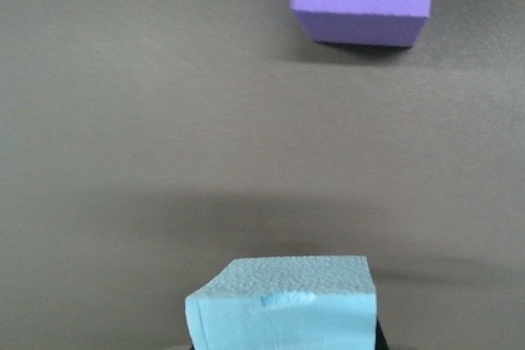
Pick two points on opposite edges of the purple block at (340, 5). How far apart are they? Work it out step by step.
Actual size: about 6.3 cm
Edge pixels: (290, 5), (431, 5)
Apparent size = 431 - 290 = 141 px
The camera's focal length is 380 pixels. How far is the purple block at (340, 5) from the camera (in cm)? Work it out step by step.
Distance = focal length * actual size / apparent size = 380 * 6.3 / 141 = 17.0 cm
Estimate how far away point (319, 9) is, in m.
0.174
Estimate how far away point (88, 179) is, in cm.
26.6
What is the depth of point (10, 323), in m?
0.296
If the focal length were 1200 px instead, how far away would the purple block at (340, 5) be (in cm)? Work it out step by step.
Distance = focal length * actual size / apparent size = 1200 * 6.3 / 141 = 53.6 cm
